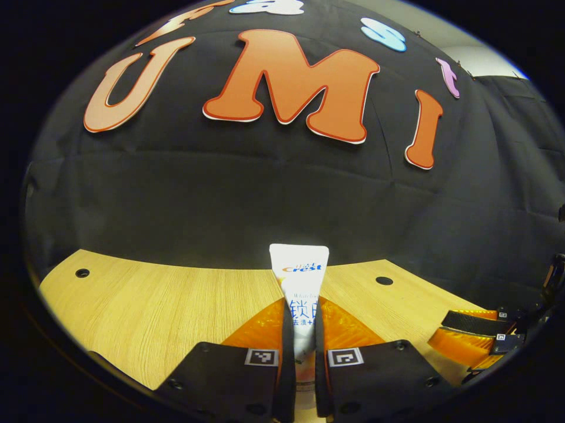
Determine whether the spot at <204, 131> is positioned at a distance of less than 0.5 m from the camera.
yep
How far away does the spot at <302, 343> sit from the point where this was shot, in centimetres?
Maybe 8.3 cm.
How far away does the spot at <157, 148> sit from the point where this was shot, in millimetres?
Depth: 311 mm.
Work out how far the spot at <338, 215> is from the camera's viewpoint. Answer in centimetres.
It's roughly 47.8 cm from the lens.
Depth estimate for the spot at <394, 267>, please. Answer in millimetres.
Estimated at 572 mm.
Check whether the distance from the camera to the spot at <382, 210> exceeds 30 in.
nope
